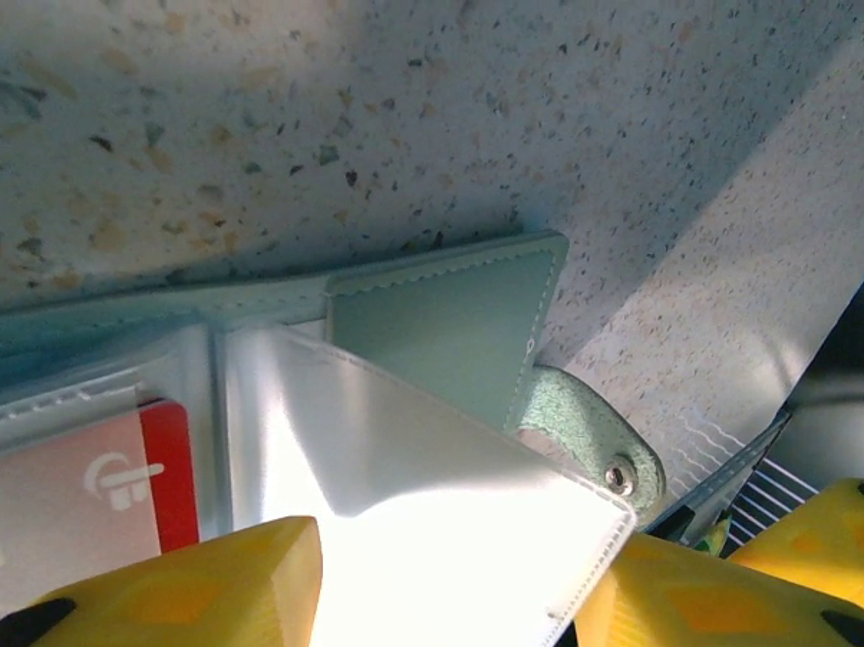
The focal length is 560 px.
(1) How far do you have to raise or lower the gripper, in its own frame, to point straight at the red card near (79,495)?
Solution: 2.5 centimeters up
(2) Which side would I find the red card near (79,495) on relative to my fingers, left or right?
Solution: Left
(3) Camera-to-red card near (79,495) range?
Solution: Roughly 6.8 centimeters
